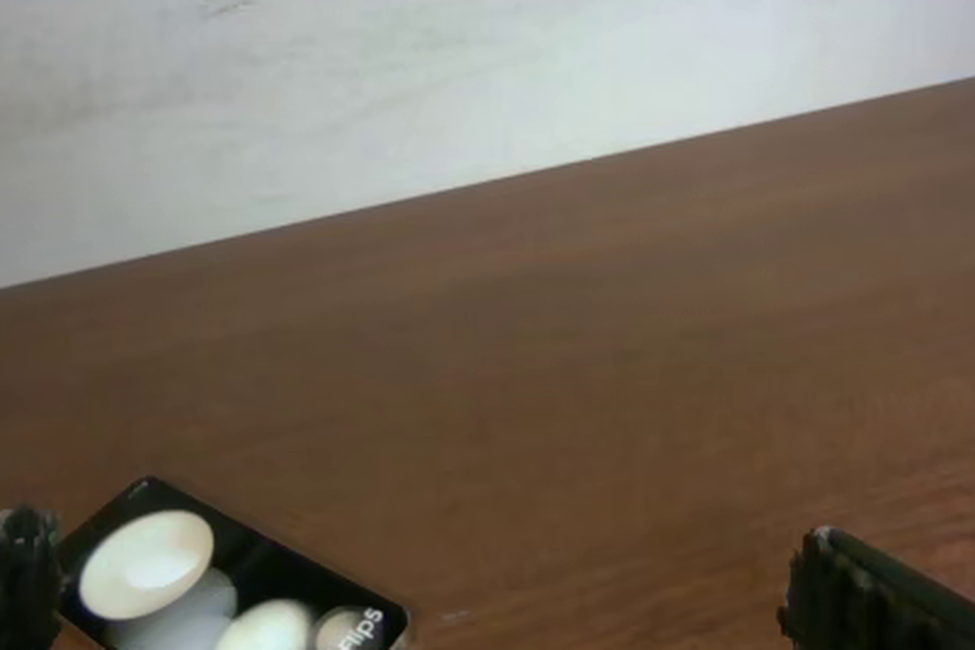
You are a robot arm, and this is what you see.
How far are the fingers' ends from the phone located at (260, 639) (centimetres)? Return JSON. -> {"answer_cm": 22.3}
